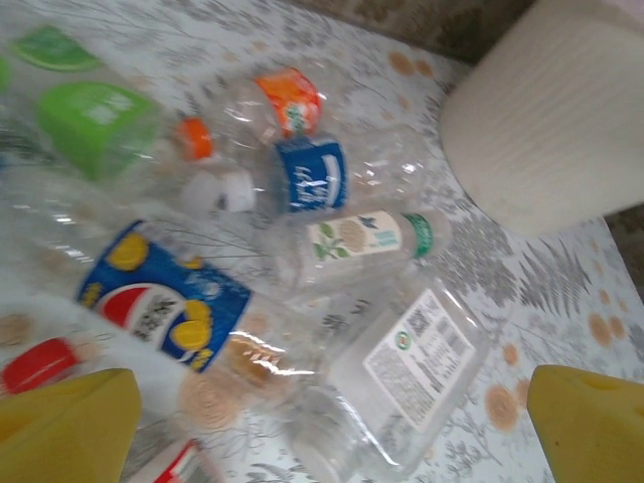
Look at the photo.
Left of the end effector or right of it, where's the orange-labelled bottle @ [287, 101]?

left

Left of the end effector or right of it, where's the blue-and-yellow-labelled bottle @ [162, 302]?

left

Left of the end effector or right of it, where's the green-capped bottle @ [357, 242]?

right

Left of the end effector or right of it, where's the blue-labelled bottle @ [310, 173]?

left

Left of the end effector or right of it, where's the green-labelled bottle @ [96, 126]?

left

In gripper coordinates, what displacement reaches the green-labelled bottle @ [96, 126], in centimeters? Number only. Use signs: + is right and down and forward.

[-13.2, -3.5, 15.7]

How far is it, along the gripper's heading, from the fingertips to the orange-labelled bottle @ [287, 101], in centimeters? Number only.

24.8

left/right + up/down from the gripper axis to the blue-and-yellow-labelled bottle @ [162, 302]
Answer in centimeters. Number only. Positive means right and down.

[-8.5, 4.3]

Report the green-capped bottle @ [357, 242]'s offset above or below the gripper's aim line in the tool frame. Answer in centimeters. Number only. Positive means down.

4.6

